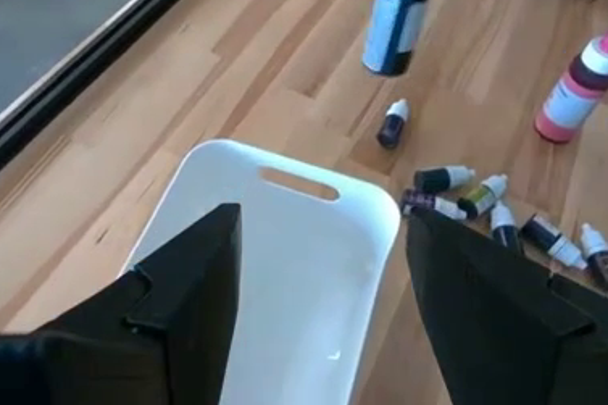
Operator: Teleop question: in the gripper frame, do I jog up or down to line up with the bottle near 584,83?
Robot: Move the gripper down.
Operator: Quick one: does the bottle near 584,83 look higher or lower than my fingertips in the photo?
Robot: In the photo, the bottle near 584,83 appears higher than the fingertips.
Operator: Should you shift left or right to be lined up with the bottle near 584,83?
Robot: That's right.
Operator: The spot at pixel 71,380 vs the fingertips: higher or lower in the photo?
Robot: The spot at pixel 71,380 is lower in the photo.
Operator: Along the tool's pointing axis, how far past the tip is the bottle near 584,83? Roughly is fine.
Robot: 30 cm ahead.
